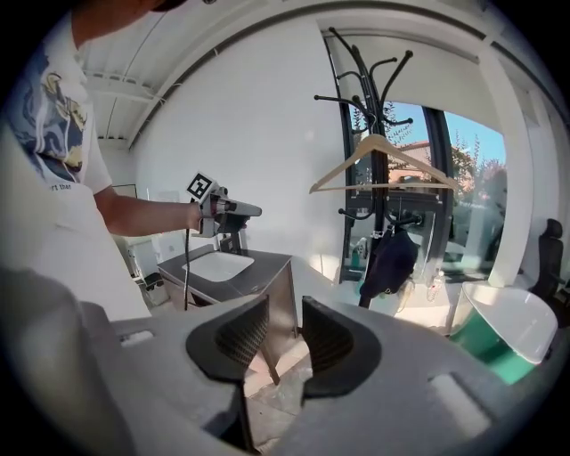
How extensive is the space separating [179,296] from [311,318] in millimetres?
886

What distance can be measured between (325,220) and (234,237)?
603mm

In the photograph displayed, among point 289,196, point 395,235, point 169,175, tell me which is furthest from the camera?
point 169,175

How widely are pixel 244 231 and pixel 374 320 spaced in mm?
911

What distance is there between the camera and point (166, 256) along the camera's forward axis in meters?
1.09

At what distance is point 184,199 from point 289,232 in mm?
1095

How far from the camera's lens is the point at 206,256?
0.82 m

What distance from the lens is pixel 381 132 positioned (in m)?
0.31

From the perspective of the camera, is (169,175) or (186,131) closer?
(186,131)

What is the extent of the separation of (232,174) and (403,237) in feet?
3.15

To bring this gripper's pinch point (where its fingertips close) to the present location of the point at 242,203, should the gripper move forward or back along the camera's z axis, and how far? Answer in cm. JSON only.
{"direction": "forward", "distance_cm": 20.9}

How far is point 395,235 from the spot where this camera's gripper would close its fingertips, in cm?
36.7

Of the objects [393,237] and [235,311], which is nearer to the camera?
[235,311]

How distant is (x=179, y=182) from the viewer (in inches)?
42.93

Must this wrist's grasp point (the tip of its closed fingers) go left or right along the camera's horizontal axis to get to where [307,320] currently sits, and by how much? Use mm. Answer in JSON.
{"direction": "right", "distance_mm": 24}

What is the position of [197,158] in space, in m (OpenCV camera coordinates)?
(-0.750, -0.597, 0.934)

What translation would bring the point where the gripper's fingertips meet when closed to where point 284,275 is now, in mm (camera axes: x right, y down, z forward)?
(-3, 190, 584)

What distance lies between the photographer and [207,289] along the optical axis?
490mm

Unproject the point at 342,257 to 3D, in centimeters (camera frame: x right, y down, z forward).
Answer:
(31.7, 15.9, 72.1)

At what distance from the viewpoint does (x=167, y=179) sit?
1176 mm

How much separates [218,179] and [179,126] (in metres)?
0.93

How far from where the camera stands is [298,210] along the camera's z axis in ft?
2.41

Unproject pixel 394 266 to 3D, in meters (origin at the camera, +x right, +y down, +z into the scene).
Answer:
(0.294, 0.101, 0.304)

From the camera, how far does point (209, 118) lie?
0.81 meters

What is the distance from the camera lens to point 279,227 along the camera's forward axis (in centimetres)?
80.3

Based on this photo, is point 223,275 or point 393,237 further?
point 223,275

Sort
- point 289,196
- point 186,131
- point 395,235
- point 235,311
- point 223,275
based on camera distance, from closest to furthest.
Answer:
point 235,311 → point 395,235 → point 223,275 → point 289,196 → point 186,131
